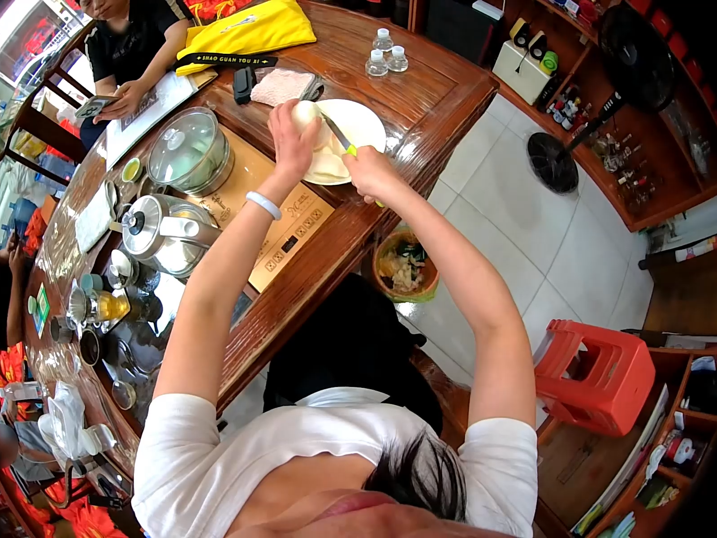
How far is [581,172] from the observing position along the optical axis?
1050 mm

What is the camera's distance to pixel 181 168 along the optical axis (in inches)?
16.65

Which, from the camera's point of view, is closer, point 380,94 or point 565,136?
point 380,94

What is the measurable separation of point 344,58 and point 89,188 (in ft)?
2.475

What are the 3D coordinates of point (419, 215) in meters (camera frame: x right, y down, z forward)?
(0.071, -0.061, 0.309)

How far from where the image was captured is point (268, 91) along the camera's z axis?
44.1 centimetres

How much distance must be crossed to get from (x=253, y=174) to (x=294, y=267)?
9.57 inches

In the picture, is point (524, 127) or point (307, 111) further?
point (524, 127)

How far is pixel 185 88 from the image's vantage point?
46.1 cm

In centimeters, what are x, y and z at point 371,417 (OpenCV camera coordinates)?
(1.7, 15.6, 25.9)

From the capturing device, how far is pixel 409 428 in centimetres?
23.9

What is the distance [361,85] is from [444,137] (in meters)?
0.197

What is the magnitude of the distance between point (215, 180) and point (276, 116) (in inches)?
8.16

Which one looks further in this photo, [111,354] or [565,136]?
[565,136]

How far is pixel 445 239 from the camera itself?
12.03 inches

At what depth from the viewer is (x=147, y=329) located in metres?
0.445

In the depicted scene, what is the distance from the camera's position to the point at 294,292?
417 mm

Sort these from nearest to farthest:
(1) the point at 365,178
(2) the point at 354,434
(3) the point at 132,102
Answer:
(2) the point at 354,434 → (1) the point at 365,178 → (3) the point at 132,102

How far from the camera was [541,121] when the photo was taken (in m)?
1.085

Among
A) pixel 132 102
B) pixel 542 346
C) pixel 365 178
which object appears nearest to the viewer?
pixel 365 178

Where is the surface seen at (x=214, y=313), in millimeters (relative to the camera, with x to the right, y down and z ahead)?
(-167, 53, 286)

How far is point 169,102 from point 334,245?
551 millimetres

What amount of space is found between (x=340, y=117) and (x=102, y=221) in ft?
1.893
